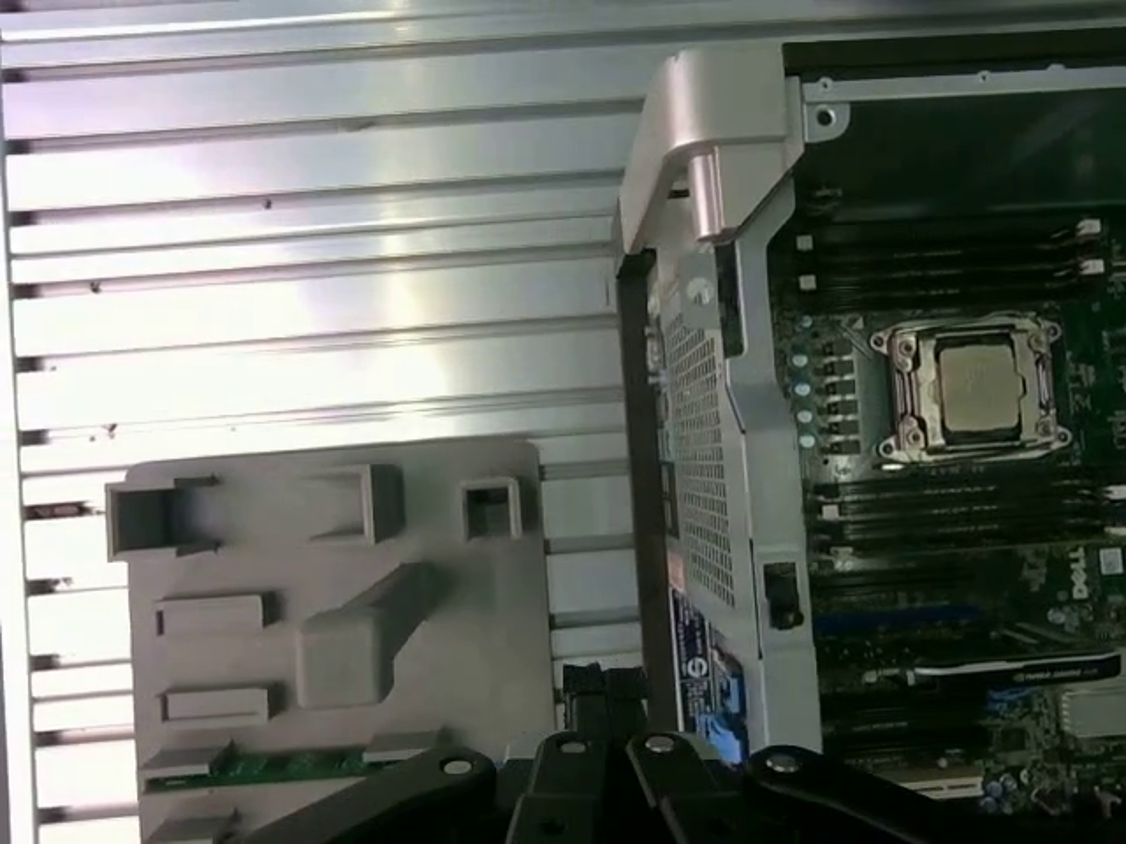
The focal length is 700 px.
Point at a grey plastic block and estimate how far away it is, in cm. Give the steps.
Pixel: (220, 614)
Edge pixels: (156, 617), (264, 613)
Size in pixels = sqrt((264 - 156)**2 + (617 - 613)**2) = 108 px
True size ~ 5.6 cm
Depth = focal length * true size / size in pixels = 700 * 5.6 / 108 = 36.3 cm
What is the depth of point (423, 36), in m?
0.383
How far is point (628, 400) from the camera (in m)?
0.358
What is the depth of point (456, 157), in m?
0.380
